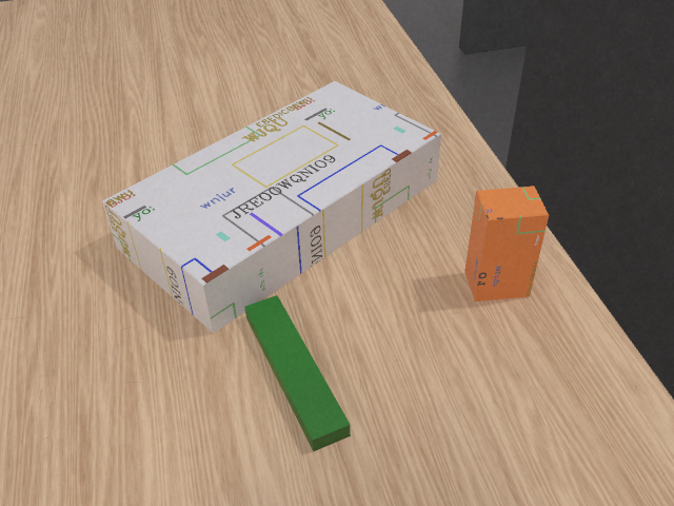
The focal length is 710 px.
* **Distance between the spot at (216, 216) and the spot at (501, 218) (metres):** 0.194
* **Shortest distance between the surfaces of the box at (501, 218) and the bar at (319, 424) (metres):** 0.125
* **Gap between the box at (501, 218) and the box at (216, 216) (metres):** 0.084
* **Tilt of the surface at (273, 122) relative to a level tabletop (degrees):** 0
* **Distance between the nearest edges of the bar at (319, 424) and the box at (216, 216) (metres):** 0.005
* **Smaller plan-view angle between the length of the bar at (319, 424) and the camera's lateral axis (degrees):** 65
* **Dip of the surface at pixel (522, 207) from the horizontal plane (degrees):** 0
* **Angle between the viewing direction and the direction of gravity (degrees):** 47
